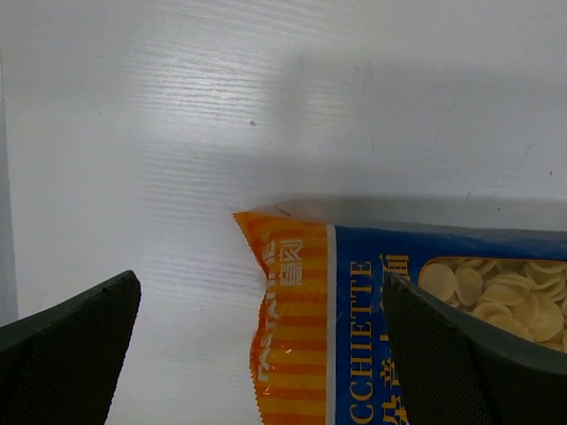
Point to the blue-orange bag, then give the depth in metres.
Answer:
(358, 333), 0.217 metres

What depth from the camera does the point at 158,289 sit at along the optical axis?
0.279 m

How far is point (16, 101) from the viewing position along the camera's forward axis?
24.7 cm

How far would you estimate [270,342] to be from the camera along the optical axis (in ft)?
0.728

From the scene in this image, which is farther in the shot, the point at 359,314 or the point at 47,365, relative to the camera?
the point at 359,314

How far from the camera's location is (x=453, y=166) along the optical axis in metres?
0.257

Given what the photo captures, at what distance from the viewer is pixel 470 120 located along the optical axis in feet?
0.819

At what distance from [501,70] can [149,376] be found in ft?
0.996

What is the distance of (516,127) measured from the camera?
25.1cm

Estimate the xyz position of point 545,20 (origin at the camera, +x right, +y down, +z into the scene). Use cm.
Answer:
(14.4, -10.5, 23.6)

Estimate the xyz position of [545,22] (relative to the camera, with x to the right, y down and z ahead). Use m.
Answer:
(0.144, -0.104, 0.236)

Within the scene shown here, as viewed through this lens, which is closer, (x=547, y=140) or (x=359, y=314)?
(x=359, y=314)

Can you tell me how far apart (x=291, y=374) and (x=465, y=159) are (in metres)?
0.162

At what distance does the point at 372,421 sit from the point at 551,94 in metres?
0.209

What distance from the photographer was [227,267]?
27.4cm

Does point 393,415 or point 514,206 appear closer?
point 393,415

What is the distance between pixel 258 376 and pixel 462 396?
15.7 centimetres

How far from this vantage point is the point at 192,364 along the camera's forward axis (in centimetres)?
29.4
